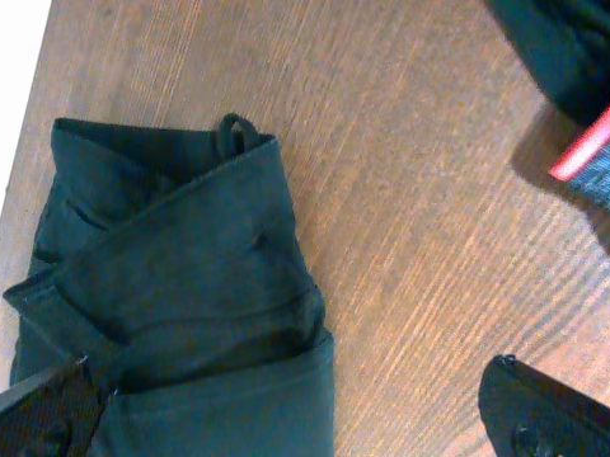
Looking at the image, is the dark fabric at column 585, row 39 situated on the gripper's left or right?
Right, no doubt.
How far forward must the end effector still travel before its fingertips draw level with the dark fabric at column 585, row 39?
0.123 m along the approach axis.
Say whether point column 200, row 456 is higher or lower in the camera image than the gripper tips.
Point column 200, row 456 is lower in the camera image.
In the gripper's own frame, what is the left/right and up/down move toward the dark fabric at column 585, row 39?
It's 0.128 m right and 0.072 m up in the gripper's frame.
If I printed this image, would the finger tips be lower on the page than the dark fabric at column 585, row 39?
Yes.
